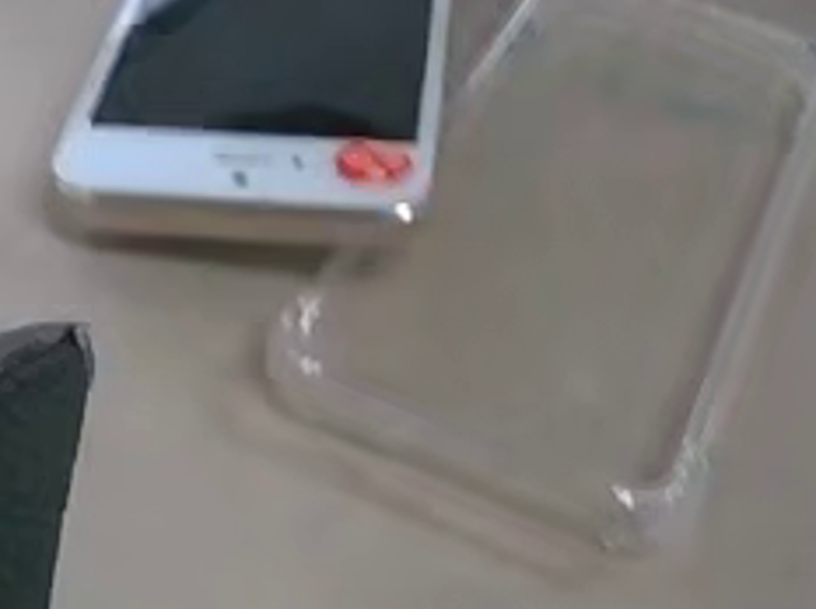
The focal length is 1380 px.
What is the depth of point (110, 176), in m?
0.185
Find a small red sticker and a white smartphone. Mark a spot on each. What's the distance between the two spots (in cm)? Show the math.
Small red sticker: pixel (369, 162), depth ≈ 19.5 cm
White smartphone: pixel (260, 103), depth ≈ 20.2 cm
Gap in the image plane ≈ 1.9 cm
Depth gap = 20.2 - 19.5 = 0.7 cm
Straight-line distance = √(gap in the image plane² + depth gap²) = √(1.9² + 0.7²) = 2.0 cm
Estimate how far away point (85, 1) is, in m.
0.216
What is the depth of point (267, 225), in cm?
18.7
